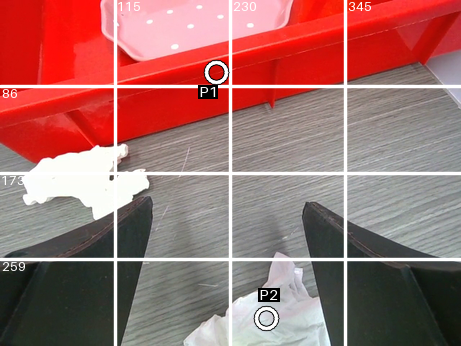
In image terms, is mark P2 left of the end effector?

No

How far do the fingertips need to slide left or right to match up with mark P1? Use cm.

0.7 centimetres to the left

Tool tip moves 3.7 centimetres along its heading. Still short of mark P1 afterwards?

Yes

